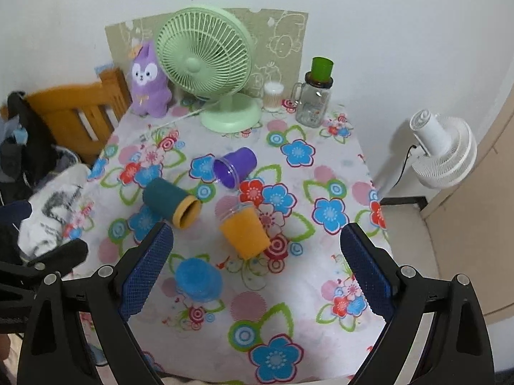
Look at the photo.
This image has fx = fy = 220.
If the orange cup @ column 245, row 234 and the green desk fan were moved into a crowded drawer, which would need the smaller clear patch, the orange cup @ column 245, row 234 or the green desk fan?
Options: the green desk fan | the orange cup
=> the orange cup
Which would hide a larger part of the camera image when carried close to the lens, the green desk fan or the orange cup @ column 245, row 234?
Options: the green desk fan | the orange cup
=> the green desk fan
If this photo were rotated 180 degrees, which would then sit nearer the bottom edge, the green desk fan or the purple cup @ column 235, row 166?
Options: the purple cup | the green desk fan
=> the green desk fan
